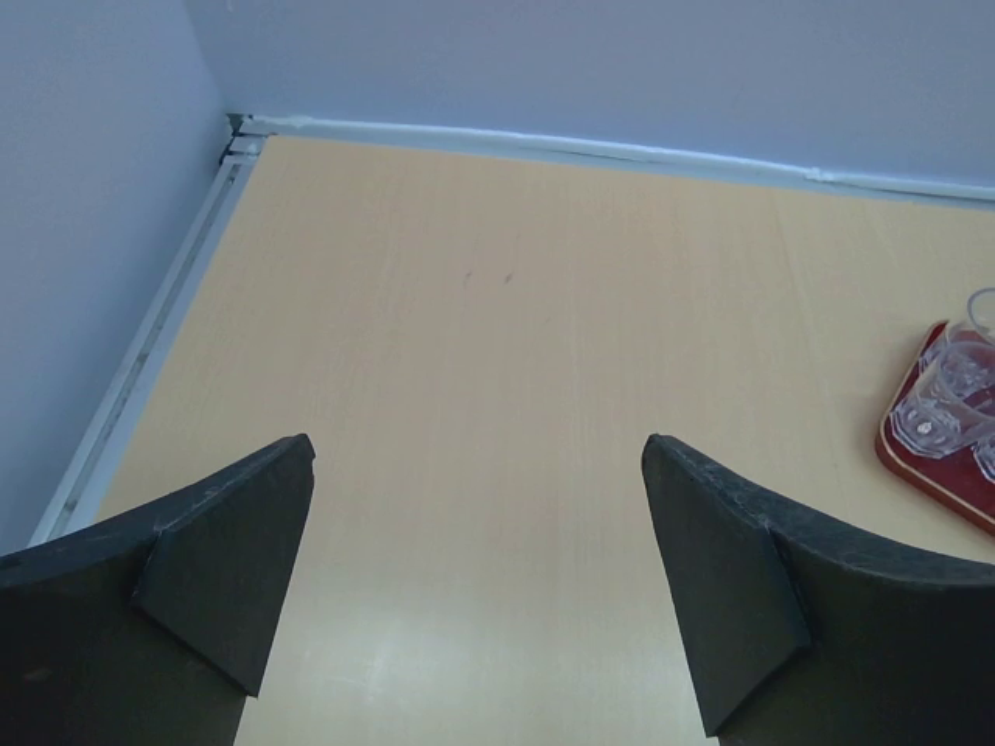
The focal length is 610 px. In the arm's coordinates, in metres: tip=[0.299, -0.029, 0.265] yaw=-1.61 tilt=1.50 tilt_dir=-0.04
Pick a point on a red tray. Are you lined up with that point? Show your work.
Red tray: at (952, 481)
Where the gripper would land if it went straight down: (466, 657)
Offset right in the picture ≈ 0.343 m
Offset up in the picture ≈ 0.116 m
Picture right, in the arm's axes = (cos(yaw), sin(yaw)) = (cos(-1.61), sin(-1.61)) = (-0.039, -0.999)
Picture up, in the arm's axes = (-sin(yaw), cos(yaw)) = (0.999, -0.039)
Move = offset right × picture right + offset up × picture up = 0.343 × (-0.039, -0.999) + 0.116 × (0.999, -0.039) = (0.103, -0.347) m
Goal = tip + move = (0.299, -0.029) + (0.103, -0.347) = (0.402, -0.376) m
Distance to move = √(0.103² + (-0.347)²) = 0.362 m
Lined up (within 0.02 m)? 0.362 ≥ 0.02, so no
